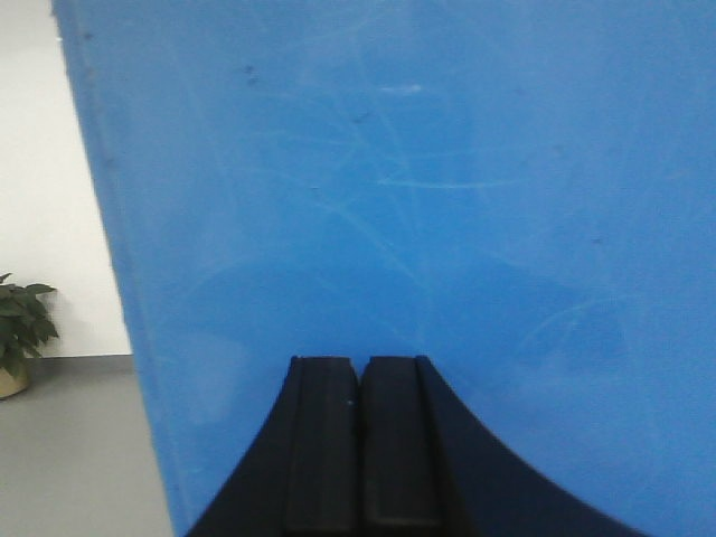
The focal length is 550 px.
distance from camera to the point at (500, 118)?
(A) 12.4 centimetres
(B) 7.5 centimetres
A
distance from camera to the point at (559, 154)?
(A) 7.2 centimetres
(B) 2.4 centimetres
(C) 12.6 centimetres
(D) 4.2 centimetres
C
distance from camera to the point at (288, 491)?
(A) 14.3 centimetres
(B) 7.5 centimetres
(C) 3.9 centimetres
(D) 2.1 centimetres
B
distance from camera to the point at (421, 476)?
(A) 8.2 centimetres
(B) 14.2 centimetres
A
distance from camera to the point at (481, 442)?
(A) 8.4 centimetres
(B) 2.1 centimetres
(C) 4.2 centimetres
A
distance from camera to the point at (694, 137)?
(A) 12.6 centimetres
(B) 26.1 centimetres
A
